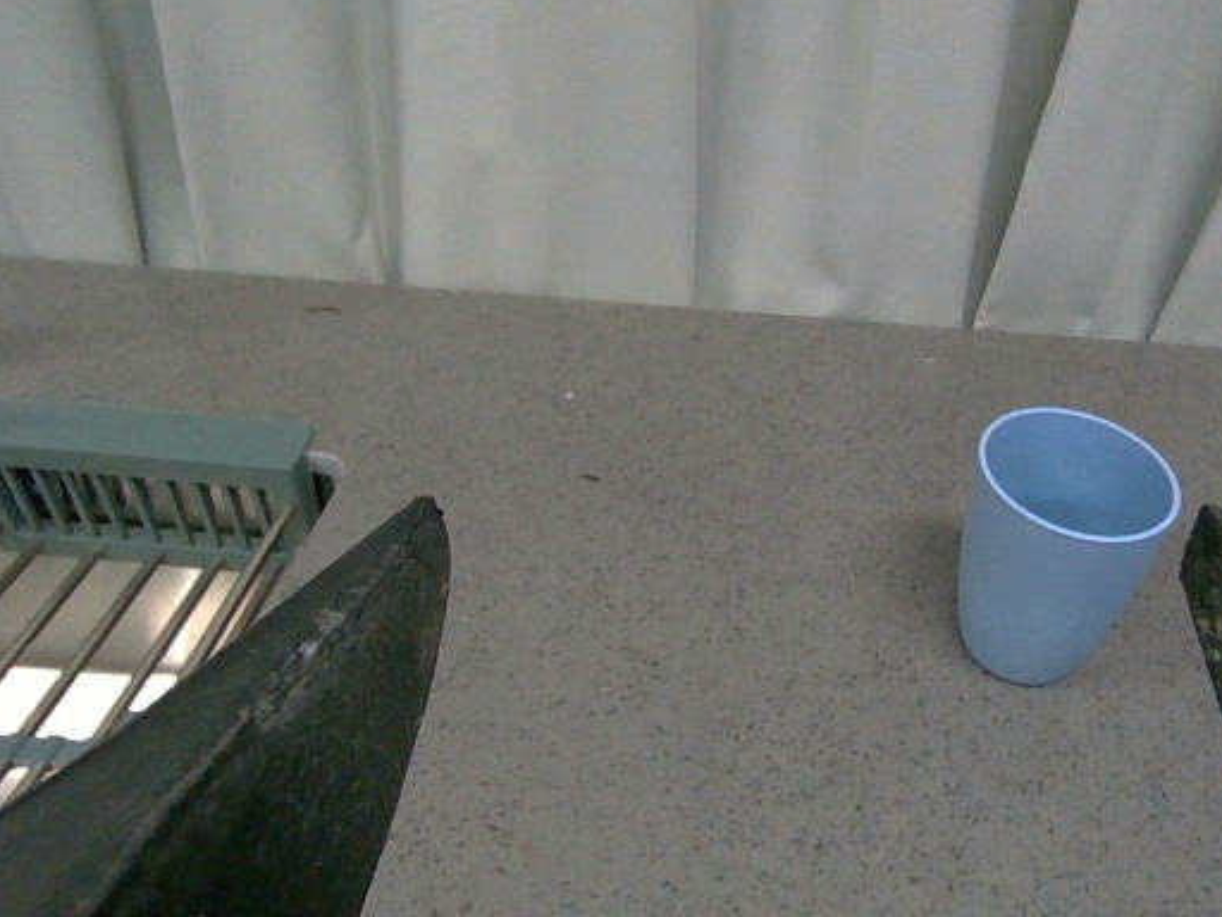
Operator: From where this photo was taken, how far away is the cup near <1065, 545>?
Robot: 35.2 cm.
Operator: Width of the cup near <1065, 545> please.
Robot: 7.3 cm.
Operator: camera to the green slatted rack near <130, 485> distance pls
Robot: 50.3 cm.
